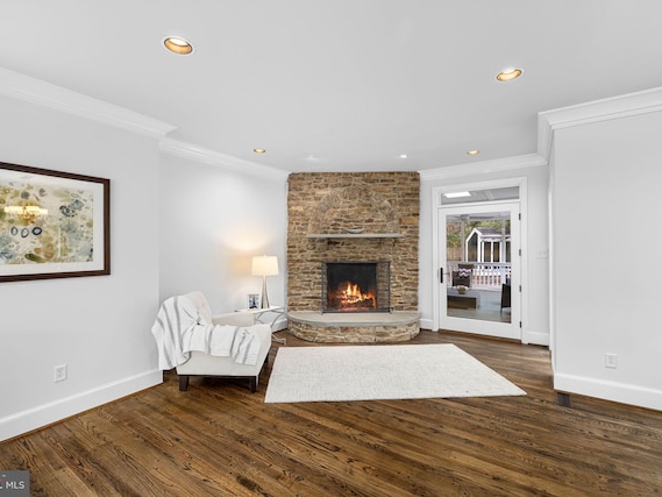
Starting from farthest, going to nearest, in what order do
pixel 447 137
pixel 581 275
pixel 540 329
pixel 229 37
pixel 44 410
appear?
pixel 540 329, pixel 447 137, pixel 581 275, pixel 44 410, pixel 229 37

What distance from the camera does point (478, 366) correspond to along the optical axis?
12.8 feet

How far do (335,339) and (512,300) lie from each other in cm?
268

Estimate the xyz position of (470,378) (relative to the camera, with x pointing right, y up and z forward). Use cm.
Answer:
(144, -135, 351)

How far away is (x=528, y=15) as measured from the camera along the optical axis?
1.85m

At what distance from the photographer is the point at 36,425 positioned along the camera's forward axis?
247 cm

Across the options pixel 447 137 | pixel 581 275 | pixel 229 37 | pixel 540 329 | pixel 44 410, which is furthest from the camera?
pixel 540 329

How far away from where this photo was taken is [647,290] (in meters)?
2.90

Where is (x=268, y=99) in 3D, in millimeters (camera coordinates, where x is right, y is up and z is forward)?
(-536, 1260, 2829)

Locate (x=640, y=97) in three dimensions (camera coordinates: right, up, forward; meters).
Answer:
(2.52, 1.23, 2.82)

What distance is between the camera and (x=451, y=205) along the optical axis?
5.45 meters

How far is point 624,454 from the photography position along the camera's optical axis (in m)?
2.26

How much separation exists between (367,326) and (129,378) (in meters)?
3.03

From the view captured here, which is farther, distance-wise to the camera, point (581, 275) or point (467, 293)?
point (467, 293)

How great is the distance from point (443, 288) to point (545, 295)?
1.39 metres

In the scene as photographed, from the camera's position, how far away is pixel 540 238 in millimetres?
4804

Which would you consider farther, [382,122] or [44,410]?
[382,122]

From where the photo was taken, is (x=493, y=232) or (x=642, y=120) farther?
(x=493, y=232)

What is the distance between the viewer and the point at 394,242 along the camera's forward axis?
5641 millimetres

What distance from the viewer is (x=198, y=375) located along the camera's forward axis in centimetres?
321

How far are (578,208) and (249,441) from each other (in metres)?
3.43

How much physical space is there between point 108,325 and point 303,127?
2.65 m

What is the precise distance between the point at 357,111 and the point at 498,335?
4.00 metres
